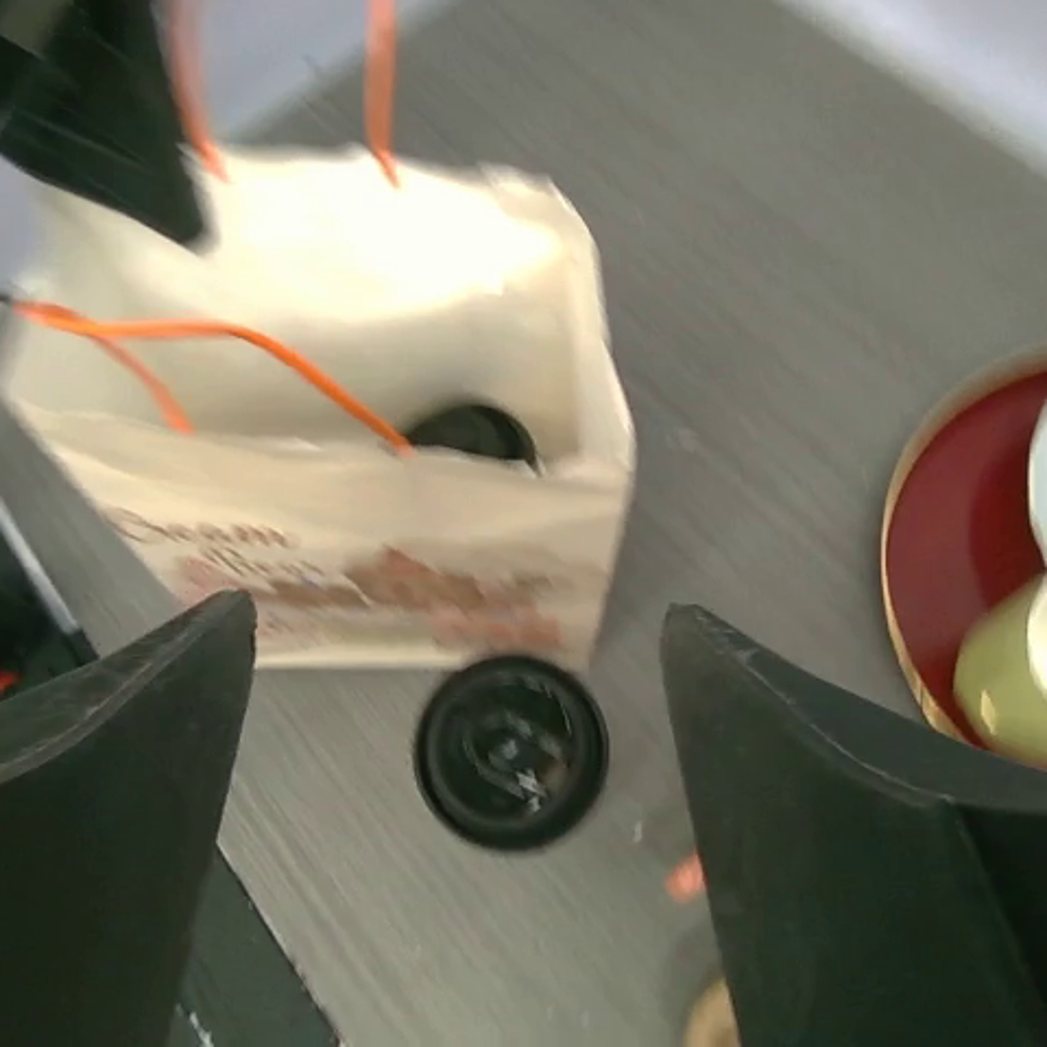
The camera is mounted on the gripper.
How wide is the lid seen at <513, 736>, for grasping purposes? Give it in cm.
About 8.5 cm.

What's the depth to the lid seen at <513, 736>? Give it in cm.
About 37.7 cm.

